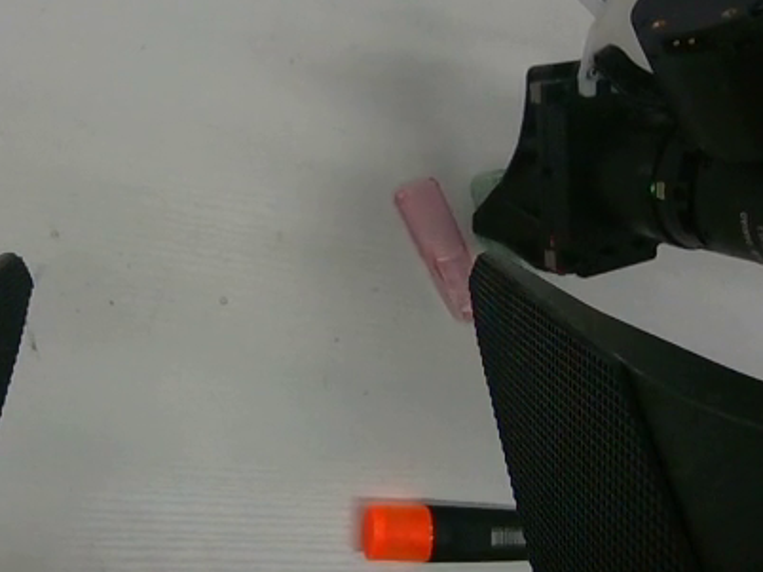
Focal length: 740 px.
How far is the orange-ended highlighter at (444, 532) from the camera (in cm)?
35.1
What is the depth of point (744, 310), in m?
0.470
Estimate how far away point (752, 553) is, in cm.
6.0
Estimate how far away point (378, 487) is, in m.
0.383
